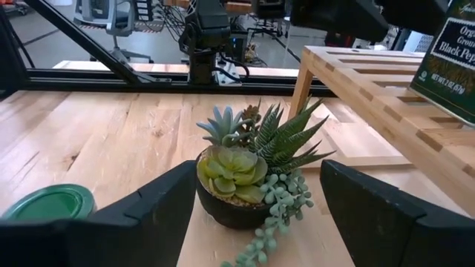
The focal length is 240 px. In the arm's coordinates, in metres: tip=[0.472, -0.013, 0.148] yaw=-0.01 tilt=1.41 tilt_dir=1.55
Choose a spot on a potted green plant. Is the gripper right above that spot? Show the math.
Potted green plant: pixel (254, 193)
Where the gripper would land: below the image
Error right in the image ~ 0.012 m
Error up in the image ~ 0.072 m
Image right, in the arm's axes = (cos(yaw), sin(yaw)) = (cos(-0.01), sin(-0.01)) = (1.000, -0.010)
Image up, in the arm's axes = (-sin(yaw), cos(yaw)) = (0.010, 1.000)
Move = error right * image right + error up * image up = 0.012 * (1.000, -0.010) + 0.072 * (0.010, 1.000) = (0.013, 0.072) m
New position = tip + move = (0.472, -0.013) + (0.013, 0.072) = (0.485, 0.059) m
Distance to move = sqrt(0.013**2 + 0.072**2) = 0.073 m
Lined up (within 0.02 m)? 0.073 >= 0.02, so no
